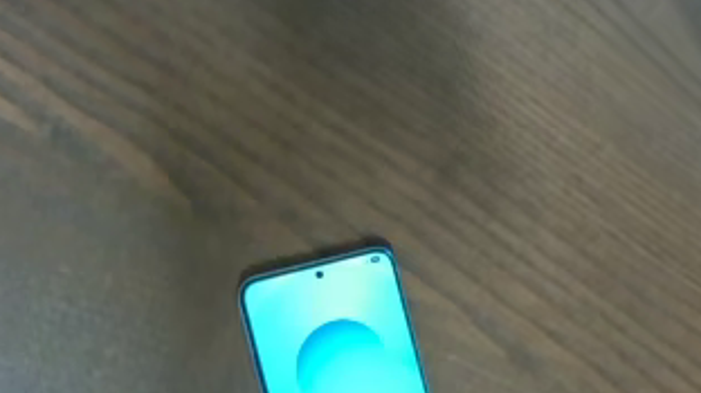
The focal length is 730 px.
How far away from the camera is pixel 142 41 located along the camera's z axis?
1.052ft

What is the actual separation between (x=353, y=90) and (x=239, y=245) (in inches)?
3.55

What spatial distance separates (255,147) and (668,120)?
0.24 metres

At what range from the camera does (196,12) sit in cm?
33.0

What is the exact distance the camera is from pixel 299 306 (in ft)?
1.02

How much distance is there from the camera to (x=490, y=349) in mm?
342

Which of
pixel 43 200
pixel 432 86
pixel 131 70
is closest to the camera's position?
pixel 43 200

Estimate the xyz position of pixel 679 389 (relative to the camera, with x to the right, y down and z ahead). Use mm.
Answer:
(180, 106, 373)

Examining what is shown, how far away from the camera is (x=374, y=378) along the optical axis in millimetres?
313

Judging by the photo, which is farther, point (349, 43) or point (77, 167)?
point (349, 43)

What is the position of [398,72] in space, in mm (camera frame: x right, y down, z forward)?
(24, -59, 356)

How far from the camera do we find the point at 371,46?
1.162ft

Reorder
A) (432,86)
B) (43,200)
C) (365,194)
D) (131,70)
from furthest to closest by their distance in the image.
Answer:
(432,86) → (365,194) → (131,70) → (43,200)

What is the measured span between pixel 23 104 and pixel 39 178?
0.03 meters

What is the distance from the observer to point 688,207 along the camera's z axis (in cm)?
39.9

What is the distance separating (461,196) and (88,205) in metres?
0.16

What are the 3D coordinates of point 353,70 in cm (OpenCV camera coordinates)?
(0.3, -5.8, 34.9)

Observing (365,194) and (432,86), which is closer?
(365,194)

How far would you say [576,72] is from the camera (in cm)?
39.1

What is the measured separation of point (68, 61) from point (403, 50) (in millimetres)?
145

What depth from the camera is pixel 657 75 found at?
410 millimetres

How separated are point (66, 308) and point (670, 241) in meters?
0.30

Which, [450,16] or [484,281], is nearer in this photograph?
[484,281]
